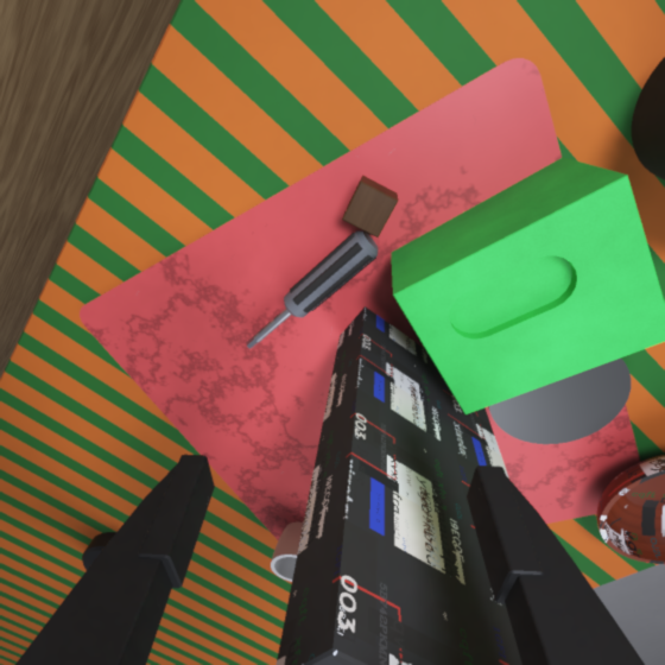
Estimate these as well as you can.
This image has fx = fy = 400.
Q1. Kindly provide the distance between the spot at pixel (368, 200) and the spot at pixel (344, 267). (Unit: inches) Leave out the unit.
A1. 1.8

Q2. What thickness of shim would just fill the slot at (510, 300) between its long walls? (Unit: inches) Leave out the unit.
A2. 1.2

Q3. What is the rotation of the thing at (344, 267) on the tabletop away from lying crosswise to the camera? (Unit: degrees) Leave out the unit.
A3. 44

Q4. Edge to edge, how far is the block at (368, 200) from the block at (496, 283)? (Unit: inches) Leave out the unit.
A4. 0.7

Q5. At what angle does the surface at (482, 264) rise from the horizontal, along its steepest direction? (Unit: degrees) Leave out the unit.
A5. 0

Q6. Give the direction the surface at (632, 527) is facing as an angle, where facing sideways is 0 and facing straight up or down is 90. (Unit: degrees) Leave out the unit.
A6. 50

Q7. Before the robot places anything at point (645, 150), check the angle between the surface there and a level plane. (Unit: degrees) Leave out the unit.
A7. 84

